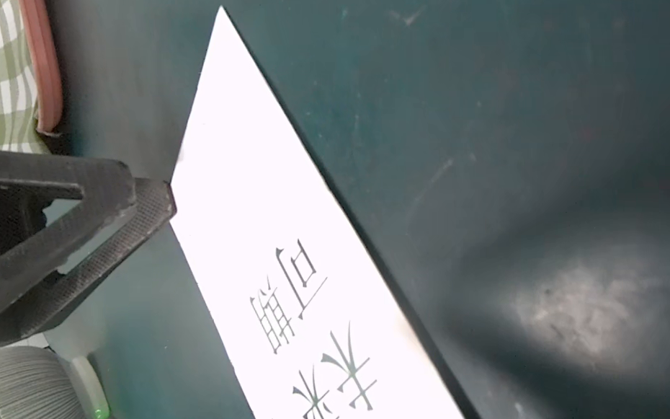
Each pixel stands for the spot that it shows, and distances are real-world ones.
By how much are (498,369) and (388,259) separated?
34 mm

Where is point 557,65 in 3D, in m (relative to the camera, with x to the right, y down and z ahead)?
(0.038, -0.023, 0.079)

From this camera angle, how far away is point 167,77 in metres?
0.19

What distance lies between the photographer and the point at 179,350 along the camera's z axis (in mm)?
236

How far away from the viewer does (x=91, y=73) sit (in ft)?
0.82

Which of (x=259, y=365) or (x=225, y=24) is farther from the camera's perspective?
(x=259, y=365)

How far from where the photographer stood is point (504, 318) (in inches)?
3.80

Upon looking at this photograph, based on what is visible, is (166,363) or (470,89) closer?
(470,89)

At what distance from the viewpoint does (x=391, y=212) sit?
115 mm

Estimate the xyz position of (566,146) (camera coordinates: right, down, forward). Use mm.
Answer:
(40, -10, 80)

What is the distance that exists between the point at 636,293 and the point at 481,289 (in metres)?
0.03

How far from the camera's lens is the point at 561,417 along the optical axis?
0.09 meters

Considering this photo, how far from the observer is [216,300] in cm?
19.5

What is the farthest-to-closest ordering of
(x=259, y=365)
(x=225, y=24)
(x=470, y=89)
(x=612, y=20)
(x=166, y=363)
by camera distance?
(x=166, y=363)
(x=259, y=365)
(x=225, y=24)
(x=470, y=89)
(x=612, y=20)

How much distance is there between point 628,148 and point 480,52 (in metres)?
0.03

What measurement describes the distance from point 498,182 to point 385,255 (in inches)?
1.45

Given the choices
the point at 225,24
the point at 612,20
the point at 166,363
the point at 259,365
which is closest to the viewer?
the point at 612,20

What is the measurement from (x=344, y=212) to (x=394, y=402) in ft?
0.16

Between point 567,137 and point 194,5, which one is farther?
point 194,5

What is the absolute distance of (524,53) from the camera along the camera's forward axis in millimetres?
83

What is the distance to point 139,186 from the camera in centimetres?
20.0

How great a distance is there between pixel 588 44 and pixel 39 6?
30.0 centimetres

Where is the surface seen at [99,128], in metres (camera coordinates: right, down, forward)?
(-0.120, -0.039, 0.257)
